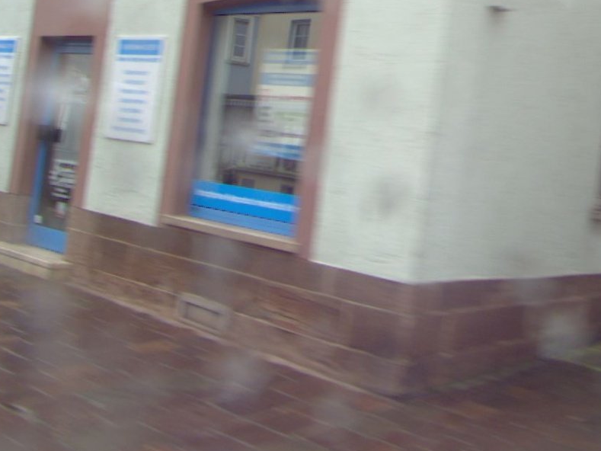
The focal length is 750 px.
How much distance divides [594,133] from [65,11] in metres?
5.23

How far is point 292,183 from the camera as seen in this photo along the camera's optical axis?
12.0 m

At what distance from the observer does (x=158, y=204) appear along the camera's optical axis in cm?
655

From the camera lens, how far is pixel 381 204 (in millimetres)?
4963

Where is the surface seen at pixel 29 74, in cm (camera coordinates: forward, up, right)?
(809, 150, -271)

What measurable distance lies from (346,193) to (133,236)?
2.34 m

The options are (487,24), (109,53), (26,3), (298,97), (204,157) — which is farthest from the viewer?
(26,3)

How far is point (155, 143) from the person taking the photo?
21.8 feet

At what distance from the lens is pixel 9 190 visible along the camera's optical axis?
8191 millimetres

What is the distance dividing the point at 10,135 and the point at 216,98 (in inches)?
112

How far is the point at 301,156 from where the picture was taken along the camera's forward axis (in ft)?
19.8

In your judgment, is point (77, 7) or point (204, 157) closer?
point (204, 157)

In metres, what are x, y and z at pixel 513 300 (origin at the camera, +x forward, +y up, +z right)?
(5.71, -0.56, 1.65)

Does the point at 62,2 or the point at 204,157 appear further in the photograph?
the point at 62,2

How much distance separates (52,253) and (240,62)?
235 inches

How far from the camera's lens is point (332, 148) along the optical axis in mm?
5273

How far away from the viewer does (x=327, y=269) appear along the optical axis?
521cm

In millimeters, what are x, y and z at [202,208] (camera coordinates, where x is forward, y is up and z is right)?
(6411, 146, -777)

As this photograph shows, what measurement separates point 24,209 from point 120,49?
2.14 metres

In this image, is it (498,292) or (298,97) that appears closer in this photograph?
(498,292)

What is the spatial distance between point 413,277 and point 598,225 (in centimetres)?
299

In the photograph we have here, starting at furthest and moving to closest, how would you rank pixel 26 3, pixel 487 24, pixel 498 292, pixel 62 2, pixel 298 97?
1. pixel 26 3
2. pixel 62 2
3. pixel 298 97
4. pixel 498 292
5. pixel 487 24

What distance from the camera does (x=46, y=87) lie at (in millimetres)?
8116
